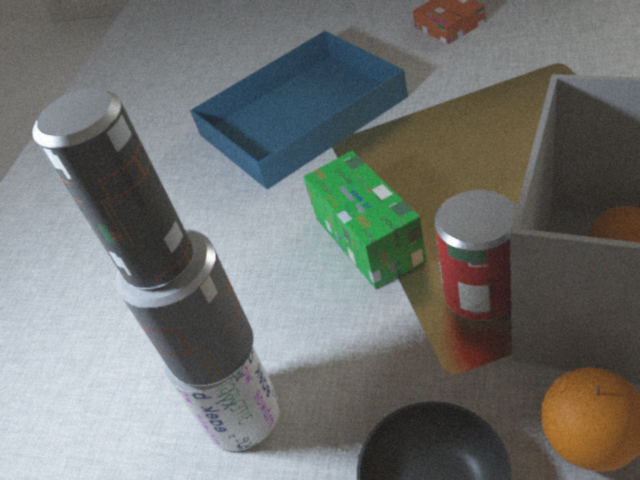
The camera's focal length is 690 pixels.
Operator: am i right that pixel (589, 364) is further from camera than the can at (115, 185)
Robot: yes
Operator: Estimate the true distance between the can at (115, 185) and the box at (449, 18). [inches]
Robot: 28.4
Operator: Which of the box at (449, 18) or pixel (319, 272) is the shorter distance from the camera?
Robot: pixel (319, 272)
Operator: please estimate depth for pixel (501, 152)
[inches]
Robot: 32.4
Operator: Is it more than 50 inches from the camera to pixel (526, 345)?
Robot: no
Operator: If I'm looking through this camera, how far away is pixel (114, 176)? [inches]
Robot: 15.9
